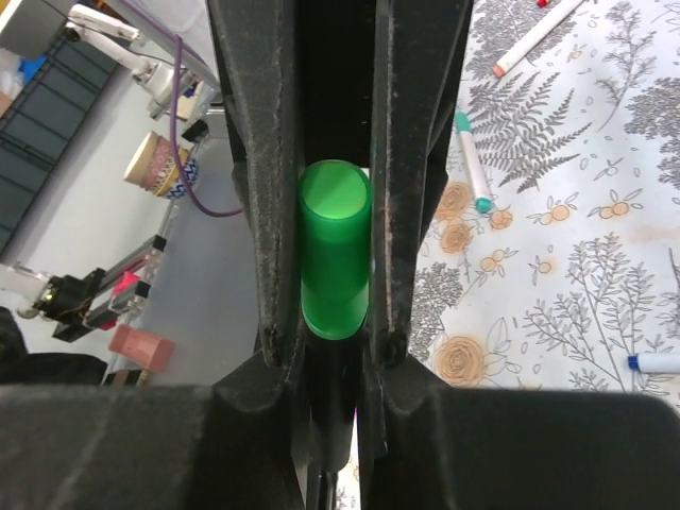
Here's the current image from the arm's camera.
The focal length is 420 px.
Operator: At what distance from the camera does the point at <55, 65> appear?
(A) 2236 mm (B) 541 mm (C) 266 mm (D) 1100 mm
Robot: (A)
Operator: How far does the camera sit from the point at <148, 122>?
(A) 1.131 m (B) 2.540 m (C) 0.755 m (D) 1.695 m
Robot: (B)
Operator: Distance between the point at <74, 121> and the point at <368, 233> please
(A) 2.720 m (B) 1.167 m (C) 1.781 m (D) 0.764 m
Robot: (A)
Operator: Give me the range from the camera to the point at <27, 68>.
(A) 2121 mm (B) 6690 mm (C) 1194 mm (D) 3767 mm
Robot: (A)
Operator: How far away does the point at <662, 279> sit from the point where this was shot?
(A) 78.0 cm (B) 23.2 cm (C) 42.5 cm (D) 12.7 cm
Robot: (B)
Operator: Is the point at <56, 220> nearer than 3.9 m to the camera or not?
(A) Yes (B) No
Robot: (A)
